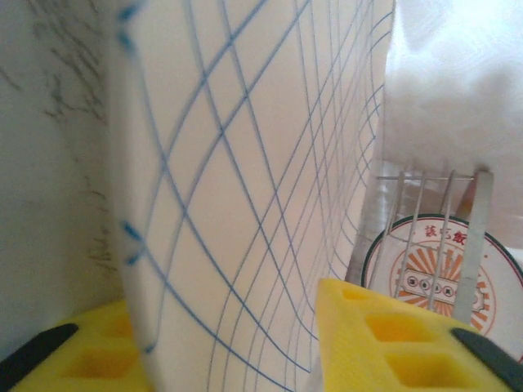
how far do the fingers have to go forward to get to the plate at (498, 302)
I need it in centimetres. Approx. 17.1 centimetres.
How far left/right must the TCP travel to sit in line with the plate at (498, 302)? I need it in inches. 9.8 inches to the right, more or less.
